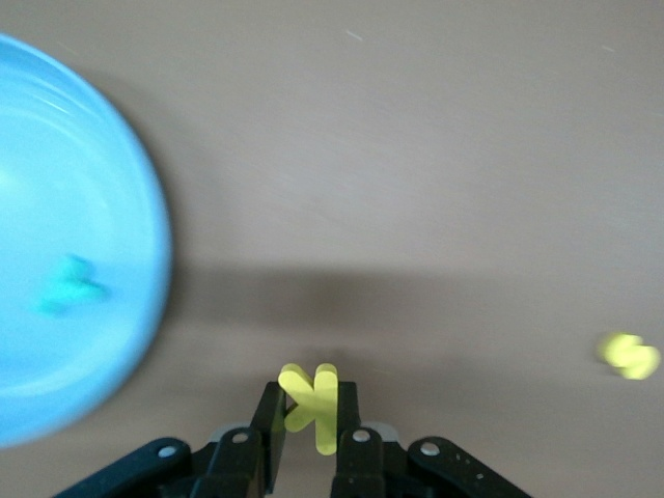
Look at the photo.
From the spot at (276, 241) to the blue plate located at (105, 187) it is 9.0 cm.
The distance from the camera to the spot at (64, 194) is 20.4 cm.
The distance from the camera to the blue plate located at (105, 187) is 20.2 cm.
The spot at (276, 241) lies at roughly 21.5 cm from the camera.
